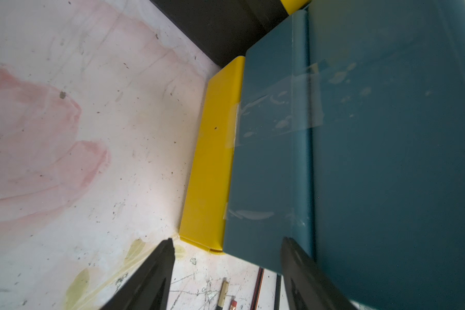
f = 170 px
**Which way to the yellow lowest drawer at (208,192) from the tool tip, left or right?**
Left.

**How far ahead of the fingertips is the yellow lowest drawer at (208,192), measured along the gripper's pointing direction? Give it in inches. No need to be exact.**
Still 3in.

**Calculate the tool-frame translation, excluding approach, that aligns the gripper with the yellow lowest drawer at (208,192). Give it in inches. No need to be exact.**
Move the gripper 1in to the left and 1in down.

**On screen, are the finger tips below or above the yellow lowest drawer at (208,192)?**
In the photo, the finger tips are below the yellow lowest drawer at (208,192).

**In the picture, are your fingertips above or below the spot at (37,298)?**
In the picture, the fingertips are above the spot at (37,298).

